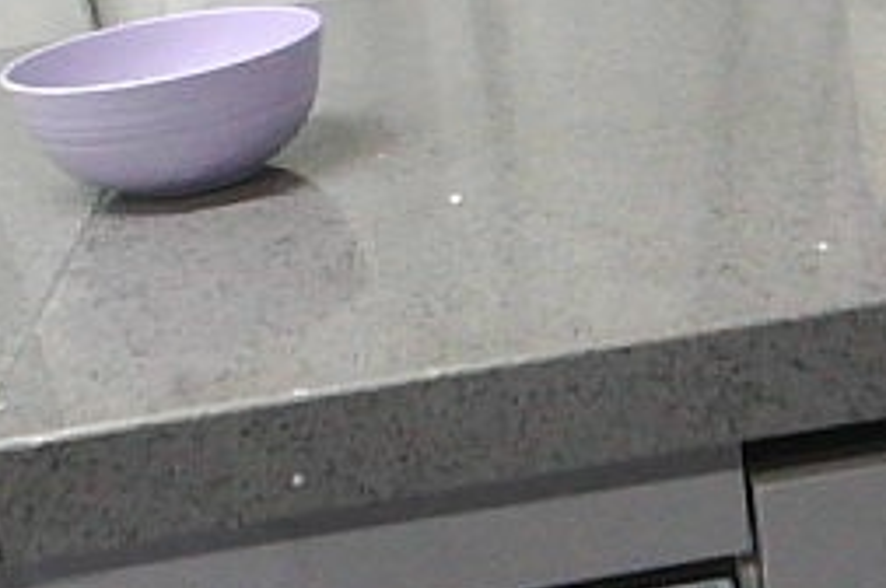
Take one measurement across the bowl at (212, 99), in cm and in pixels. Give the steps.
Physical size ≈ 11.5 cm
Edges: (30, 127), (317, 83)
Size in pixels = √((317 - 30)² + (127 - 83)²) = 290 px
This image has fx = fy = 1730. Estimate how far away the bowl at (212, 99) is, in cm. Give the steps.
Distance = focal length · physical size / size in pixels = 1730 · 11.5 / 290 = 68.6 cm
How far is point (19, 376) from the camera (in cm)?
55.6
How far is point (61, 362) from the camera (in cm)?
56.1
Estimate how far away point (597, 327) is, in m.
0.524
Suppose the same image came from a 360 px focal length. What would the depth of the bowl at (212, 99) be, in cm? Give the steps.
Distance = focal length · physical size / size in pixels = 360 · 11.5 / 290 = 14.3 cm
